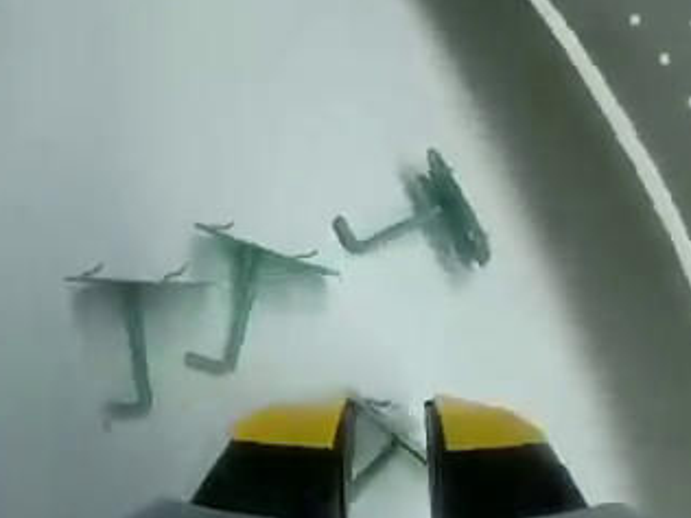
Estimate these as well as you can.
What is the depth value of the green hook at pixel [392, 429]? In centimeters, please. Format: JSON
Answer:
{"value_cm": 14}
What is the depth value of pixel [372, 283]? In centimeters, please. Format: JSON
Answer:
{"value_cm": 15}
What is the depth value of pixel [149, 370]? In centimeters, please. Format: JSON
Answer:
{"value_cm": 13}
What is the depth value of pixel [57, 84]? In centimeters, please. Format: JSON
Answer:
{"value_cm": 15}
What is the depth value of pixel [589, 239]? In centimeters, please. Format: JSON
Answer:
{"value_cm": 18}
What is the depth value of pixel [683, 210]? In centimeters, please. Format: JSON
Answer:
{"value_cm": 18}
